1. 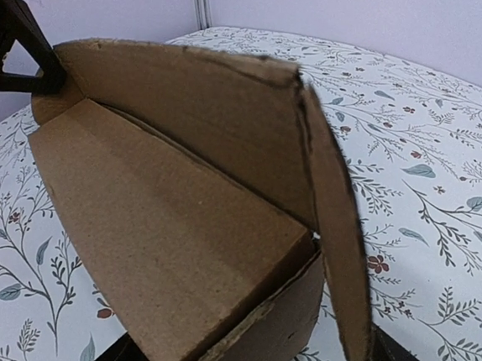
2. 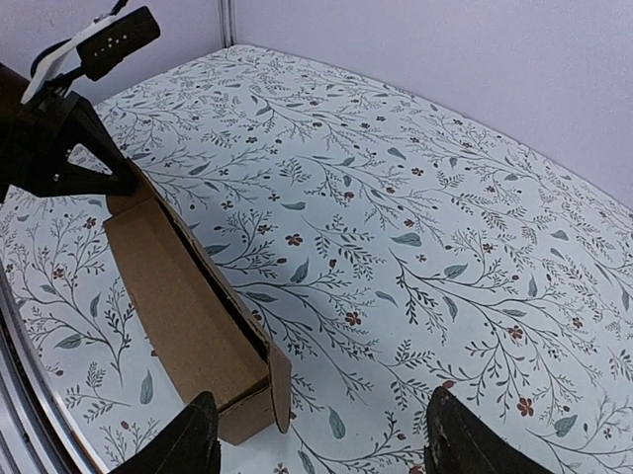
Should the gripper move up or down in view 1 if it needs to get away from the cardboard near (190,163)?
Down.
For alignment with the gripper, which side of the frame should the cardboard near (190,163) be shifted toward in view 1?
Right.
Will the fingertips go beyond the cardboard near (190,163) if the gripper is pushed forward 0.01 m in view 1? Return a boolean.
False
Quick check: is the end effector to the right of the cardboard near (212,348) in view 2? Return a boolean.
True
